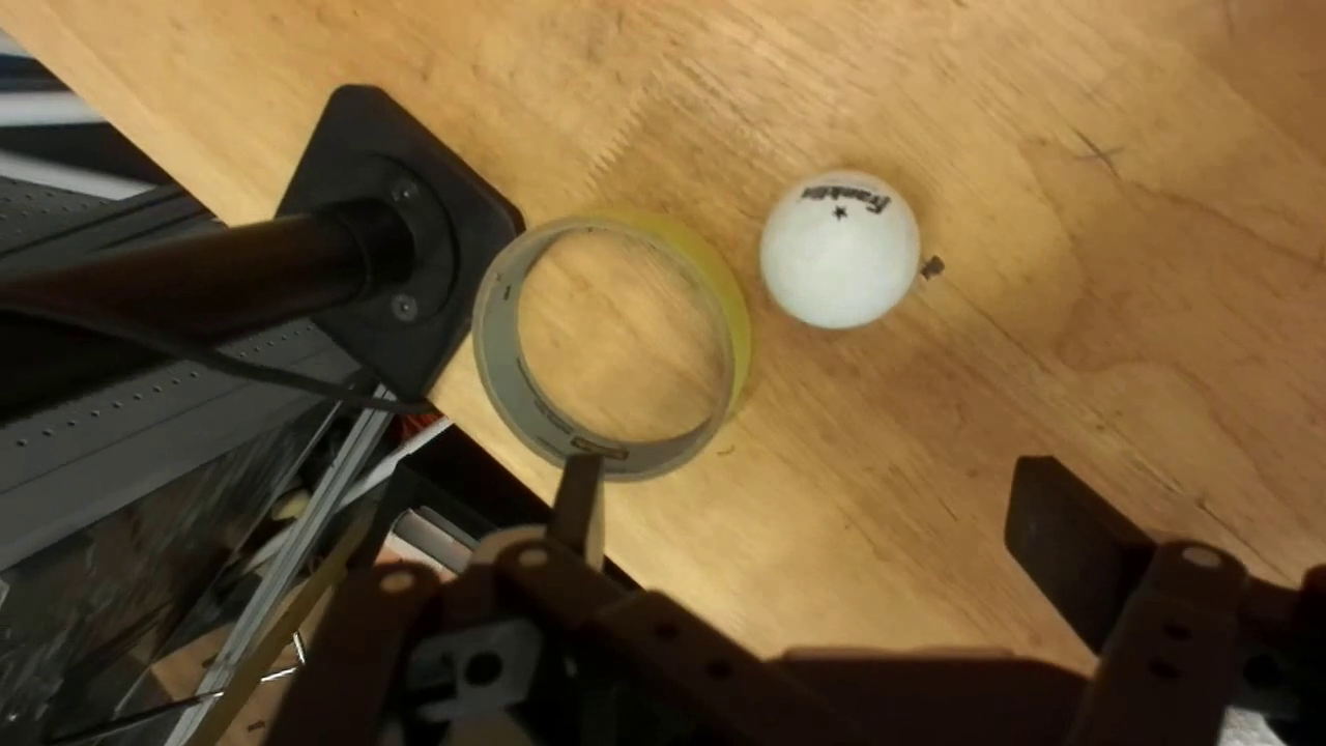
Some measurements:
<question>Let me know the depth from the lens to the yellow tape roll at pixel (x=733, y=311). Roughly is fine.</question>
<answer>It's roughly 9 inches from the lens.</answer>
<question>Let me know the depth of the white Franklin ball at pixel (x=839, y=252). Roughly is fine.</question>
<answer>It's roughly 7 inches from the lens.</answer>
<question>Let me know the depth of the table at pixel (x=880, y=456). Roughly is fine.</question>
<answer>It's roughly 9 inches from the lens.</answer>
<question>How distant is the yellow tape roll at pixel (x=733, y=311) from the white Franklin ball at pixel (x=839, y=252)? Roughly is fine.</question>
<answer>I'd say 2 inches.</answer>
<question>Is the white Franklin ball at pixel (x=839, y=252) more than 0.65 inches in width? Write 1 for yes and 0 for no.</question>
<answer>1</answer>
